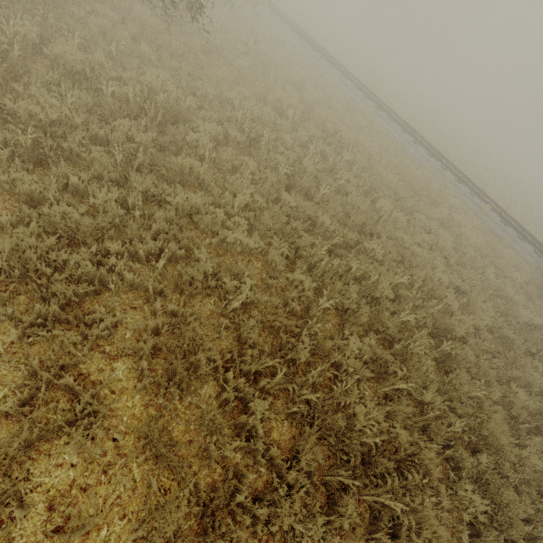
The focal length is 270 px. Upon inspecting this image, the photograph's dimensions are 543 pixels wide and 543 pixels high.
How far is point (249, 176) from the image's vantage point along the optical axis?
6562 millimetres

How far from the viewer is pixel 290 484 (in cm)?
317

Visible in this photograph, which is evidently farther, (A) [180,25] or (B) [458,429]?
(A) [180,25]

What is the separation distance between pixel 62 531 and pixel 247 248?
408 centimetres

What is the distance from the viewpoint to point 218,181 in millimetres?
6027

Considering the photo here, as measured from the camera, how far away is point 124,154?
498 centimetres

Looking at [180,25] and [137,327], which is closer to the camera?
[137,327]

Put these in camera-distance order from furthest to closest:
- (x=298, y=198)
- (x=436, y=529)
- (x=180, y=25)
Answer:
(x=180, y=25), (x=298, y=198), (x=436, y=529)

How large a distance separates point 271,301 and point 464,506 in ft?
13.7

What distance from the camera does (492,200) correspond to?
51.9 feet

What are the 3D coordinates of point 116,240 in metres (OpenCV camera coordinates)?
(-2.39, -0.48, 4.18)

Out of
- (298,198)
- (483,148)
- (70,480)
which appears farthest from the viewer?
(483,148)

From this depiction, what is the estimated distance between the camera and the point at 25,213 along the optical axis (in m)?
3.54

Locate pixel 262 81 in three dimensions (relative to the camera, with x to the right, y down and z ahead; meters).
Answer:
(-0.36, -7.72, 11.05)

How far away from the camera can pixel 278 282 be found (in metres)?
5.25

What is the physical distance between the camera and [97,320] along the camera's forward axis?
317 centimetres

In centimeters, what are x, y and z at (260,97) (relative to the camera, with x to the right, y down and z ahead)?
(-39, -596, 933)

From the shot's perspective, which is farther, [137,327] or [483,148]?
[483,148]

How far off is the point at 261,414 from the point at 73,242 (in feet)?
11.5

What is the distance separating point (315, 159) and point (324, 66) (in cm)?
1370

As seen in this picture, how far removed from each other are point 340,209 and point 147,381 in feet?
20.9

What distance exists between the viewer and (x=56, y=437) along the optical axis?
2.59 meters
